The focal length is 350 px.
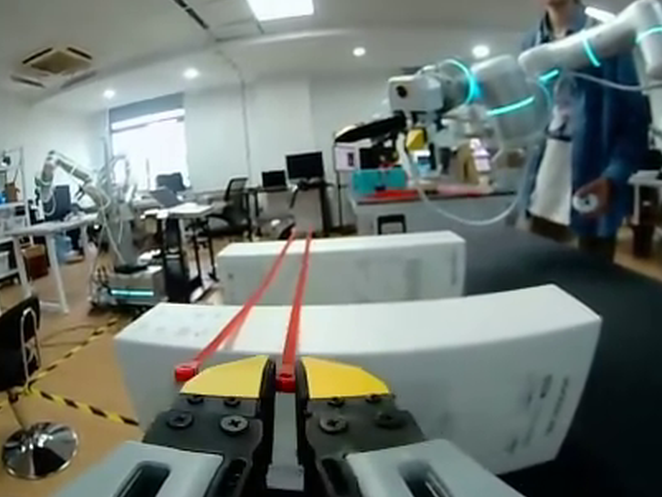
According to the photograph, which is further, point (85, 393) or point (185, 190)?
point (185, 190)

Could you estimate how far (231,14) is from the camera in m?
2.766

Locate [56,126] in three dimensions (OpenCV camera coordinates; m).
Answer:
(-4.176, -1.782, 3.900)

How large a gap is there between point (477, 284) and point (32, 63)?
14.469 ft

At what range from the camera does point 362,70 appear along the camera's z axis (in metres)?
4.706

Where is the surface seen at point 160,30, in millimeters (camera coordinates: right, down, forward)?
(-1701, -2208, 2747)

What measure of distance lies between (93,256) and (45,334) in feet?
5.310

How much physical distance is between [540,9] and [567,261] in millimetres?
4014

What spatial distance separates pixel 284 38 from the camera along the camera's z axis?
336.8 cm

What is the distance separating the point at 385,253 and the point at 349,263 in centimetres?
4.0

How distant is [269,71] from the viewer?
4.470 meters

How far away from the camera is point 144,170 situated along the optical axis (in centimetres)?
511.2

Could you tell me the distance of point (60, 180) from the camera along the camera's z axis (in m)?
4.017

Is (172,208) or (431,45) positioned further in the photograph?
(431,45)

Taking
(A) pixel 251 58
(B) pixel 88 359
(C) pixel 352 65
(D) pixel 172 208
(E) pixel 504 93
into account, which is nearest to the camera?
(E) pixel 504 93

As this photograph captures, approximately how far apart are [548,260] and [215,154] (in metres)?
5.145

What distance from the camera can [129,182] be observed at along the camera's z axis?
282.4cm

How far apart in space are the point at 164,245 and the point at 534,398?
265.0 centimetres

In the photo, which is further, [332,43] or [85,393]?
[332,43]

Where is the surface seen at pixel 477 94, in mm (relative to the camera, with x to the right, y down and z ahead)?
(293, -285, 588)

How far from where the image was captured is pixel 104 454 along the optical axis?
974 millimetres

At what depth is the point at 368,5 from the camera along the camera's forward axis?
116.97 inches

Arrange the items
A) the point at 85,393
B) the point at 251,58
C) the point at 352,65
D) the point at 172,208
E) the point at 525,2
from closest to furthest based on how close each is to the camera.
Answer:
the point at 85,393 < the point at 172,208 < the point at 525,2 < the point at 251,58 < the point at 352,65
